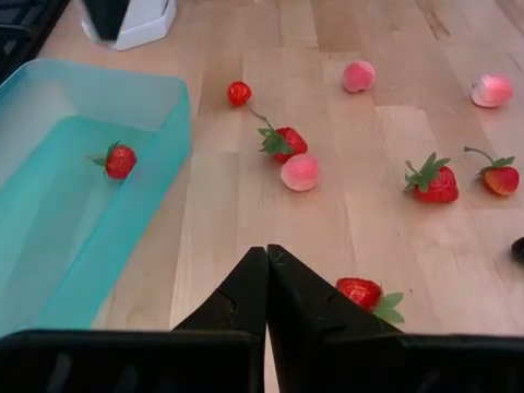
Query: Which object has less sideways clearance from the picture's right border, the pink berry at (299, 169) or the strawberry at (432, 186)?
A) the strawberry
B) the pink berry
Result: A
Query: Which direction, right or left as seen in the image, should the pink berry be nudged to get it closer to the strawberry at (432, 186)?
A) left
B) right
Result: B
